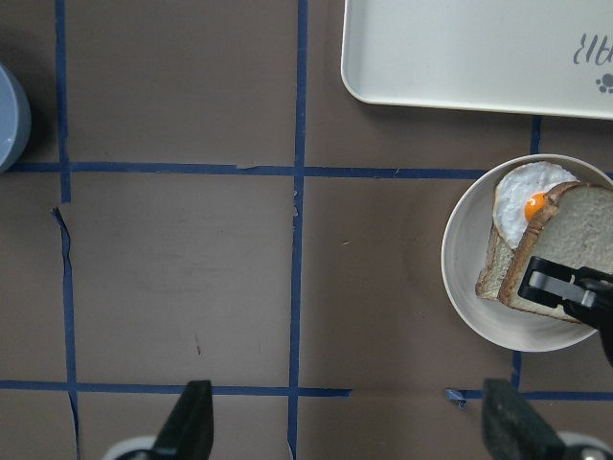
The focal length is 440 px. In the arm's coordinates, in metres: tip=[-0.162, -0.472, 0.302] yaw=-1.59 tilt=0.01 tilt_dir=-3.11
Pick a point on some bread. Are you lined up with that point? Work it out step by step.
Bread: at (569, 234)
Where the gripper would land: (321, 252)
Error right in the picture ≈ 0.241 m
Error up in the picture ≈ 0.022 m
Picture right, in the arm's axes = (cos(yaw), sin(yaw)) = (cos(-1.59), sin(-1.59)) = (-0.019, -1.000)
Picture up, in the arm's axes = (-sin(yaw), cos(yaw)) = (1.000, -0.019)
Move = error right * picture right + error up * picture up = 0.241 * (-0.019, -1.000) + 0.022 * (1.000, -0.019) = (0.017, -0.241) m
Target = tip + move = (-0.162, -0.472) + (0.017, -0.241) = (-0.145, -0.713) m
Distance to move = sqrt(0.017^2 + (-0.241)^2) = 0.242 m
Lined up (within 0.02 m)? 0.242 >= 0.02, so no
